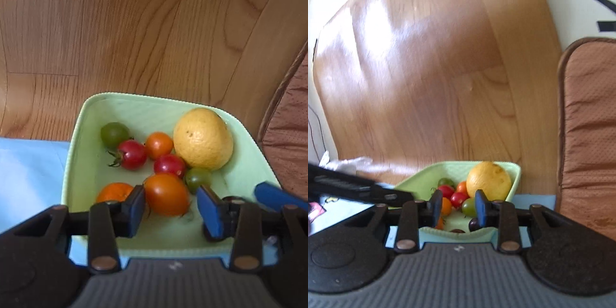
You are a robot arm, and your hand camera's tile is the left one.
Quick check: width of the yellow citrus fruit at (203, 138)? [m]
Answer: about 0.066 m
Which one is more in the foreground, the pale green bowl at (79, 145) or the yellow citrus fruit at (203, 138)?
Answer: the pale green bowl
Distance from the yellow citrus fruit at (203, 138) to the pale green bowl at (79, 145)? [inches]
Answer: about 4.4 in
